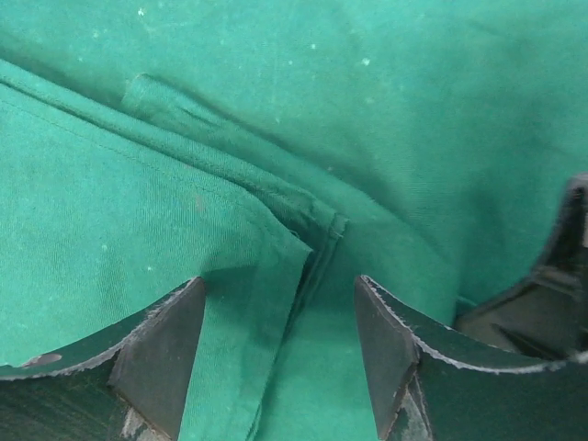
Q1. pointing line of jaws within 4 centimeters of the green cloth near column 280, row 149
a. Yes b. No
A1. a

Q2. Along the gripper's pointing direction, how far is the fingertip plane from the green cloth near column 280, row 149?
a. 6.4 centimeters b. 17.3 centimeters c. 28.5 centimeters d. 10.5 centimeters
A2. a

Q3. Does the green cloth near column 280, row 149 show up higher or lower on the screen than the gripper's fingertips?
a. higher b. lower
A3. a

